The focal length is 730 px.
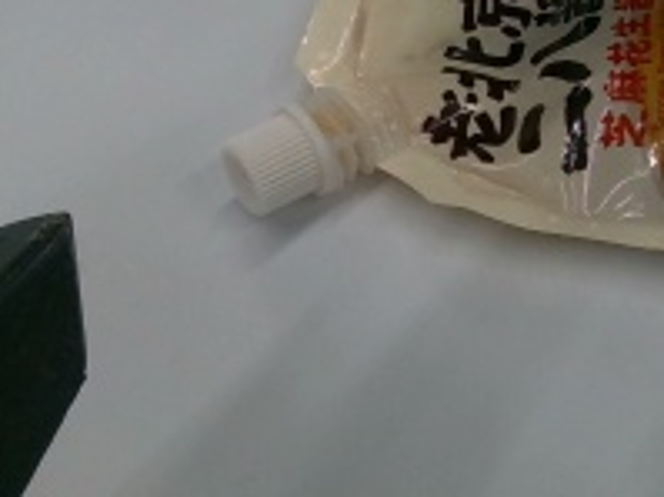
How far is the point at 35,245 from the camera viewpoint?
0.272ft

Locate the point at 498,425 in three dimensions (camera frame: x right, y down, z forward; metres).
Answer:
(0.030, 0.031, 0.132)

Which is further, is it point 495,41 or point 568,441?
point 495,41

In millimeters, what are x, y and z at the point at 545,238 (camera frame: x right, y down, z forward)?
(44, -2, 150)

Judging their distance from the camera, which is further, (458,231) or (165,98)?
(165,98)

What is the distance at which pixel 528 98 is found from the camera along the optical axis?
0.508 feet

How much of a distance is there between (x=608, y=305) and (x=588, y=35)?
0.060 meters

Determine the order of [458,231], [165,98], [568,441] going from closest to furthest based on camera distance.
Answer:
[568,441], [458,231], [165,98]

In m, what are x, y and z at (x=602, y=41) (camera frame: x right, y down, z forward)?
(0.059, -0.045, 0.157)

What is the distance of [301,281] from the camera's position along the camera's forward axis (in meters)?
0.148

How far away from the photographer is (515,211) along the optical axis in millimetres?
147

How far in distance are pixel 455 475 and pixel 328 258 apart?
0.159 ft

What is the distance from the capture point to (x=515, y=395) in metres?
0.135

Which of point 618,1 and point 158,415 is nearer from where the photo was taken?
point 158,415

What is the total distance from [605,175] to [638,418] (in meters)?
0.047

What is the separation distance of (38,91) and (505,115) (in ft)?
0.371

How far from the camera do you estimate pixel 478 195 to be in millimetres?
149

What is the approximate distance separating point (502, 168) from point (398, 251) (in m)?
0.027

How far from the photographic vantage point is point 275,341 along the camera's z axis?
142 millimetres

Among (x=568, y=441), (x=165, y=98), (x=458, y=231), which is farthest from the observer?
(x=165, y=98)

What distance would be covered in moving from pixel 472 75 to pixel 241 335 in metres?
0.076

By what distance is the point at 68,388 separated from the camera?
9.1cm

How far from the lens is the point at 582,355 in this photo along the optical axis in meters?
0.138
